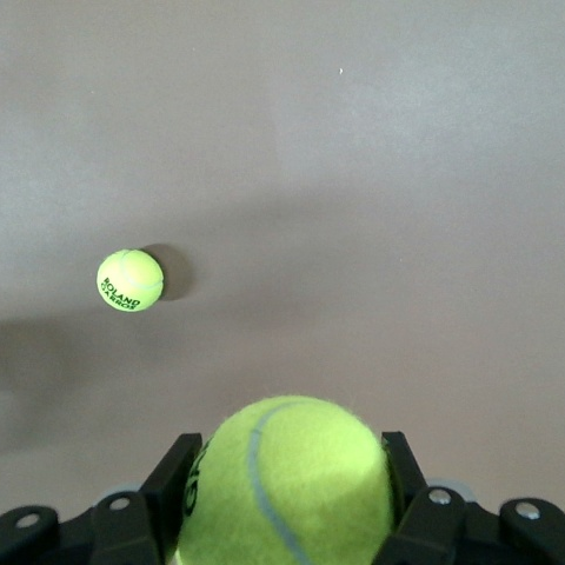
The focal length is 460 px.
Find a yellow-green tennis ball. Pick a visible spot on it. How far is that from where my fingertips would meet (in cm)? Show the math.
Where the fingertips would meet: at (291, 450), depth ≈ 16.4 cm
Yellow-green tennis ball: at (288, 485), depth ≈ 10.6 cm
Forward = object depth − fingertip depth = 10.6 − 16.4 = -5.8 cm
Right of the fingertips ≈ 0.3 cm
Down from the fingertips ≈ -1.3 cm
Distance = √(forward² + right² + down²) = √((-5.8)² + 0.3² + (-1.3)²) = 6.0 cm
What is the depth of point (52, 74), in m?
0.475
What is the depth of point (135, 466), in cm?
60.7
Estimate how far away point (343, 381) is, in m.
0.557
